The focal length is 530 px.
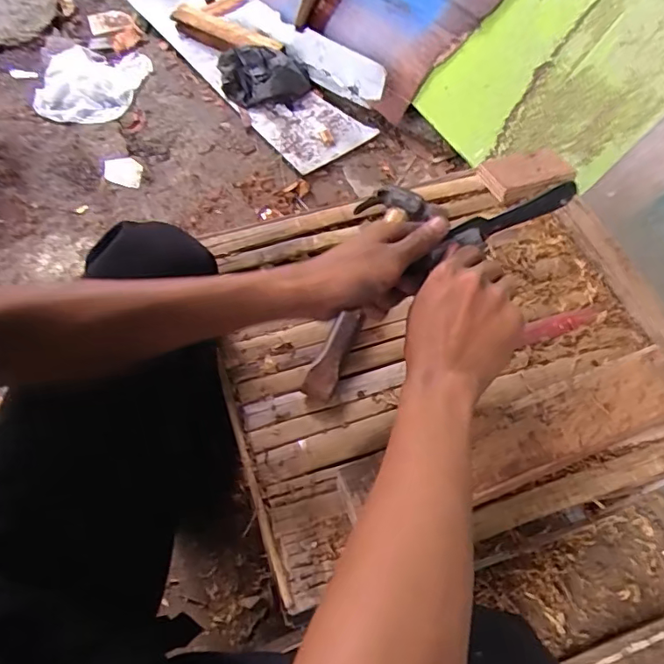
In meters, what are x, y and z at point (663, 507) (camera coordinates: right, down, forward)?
(0.505, 0.267, 0.810)

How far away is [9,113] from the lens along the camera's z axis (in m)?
1.239

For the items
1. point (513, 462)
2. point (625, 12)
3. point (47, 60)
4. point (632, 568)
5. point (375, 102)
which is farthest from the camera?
point (47, 60)

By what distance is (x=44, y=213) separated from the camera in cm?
110.2

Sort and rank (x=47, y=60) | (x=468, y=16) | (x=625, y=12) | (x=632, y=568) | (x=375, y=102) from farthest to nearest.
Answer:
1. (x=47, y=60)
2. (x=375, y=102)
3. (x=468, y=16)
4. (x=625, y=12)
5. (x=632, y=568)

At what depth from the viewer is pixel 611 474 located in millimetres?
446

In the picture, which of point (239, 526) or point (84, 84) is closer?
point (239, 526)

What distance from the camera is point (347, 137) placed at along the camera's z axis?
1.245m

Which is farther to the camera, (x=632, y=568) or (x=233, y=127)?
(x=233, y=127)

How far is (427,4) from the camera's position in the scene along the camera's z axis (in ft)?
3.866

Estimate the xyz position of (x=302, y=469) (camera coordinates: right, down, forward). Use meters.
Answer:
(-0.025, 0.117, 0.453)

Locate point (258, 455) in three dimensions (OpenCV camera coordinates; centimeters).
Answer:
(-6.3, 10.6, 46.0)

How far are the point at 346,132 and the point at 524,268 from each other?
2.676 ft

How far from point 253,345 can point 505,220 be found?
253 mm

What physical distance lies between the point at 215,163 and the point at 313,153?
0.744 ft

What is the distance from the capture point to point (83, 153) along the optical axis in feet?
3.914

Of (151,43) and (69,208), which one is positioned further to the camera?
(151,43)

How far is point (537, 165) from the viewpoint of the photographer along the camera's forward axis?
605 mm

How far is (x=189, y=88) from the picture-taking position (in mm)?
1300

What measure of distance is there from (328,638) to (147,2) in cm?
162.6

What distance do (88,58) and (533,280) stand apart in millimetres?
1328

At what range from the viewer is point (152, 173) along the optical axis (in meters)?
1.178

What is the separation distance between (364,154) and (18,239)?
29.48 inches
